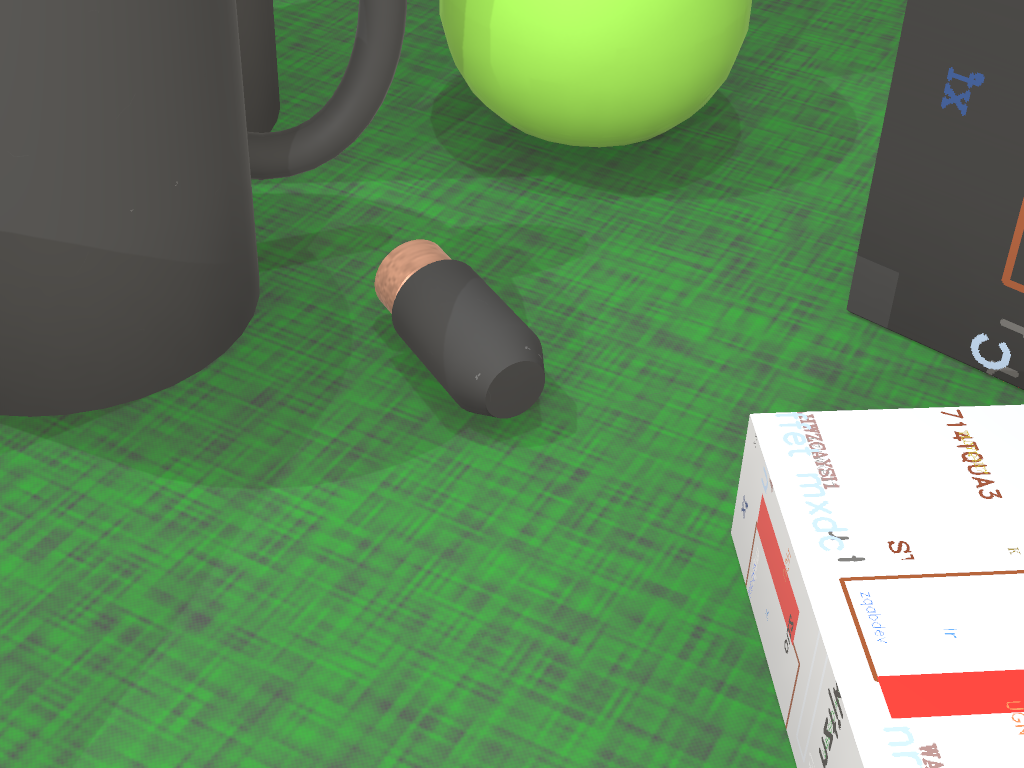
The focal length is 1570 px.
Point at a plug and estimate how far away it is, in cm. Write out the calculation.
Location: (461, 330)
Endpoints: (424, 364), (496, 295)
Span in pixels = sqrt((496 - 424)**2 + (364 - 295)**2) = 100 px
Actual span ~ 2.0 cm
Distance = focal length * actual span / span in pixels = 1570 * 2.0 / 100 = 31.4 cm
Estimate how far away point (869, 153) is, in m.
0.40
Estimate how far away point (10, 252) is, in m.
0.28
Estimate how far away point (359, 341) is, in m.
0.33
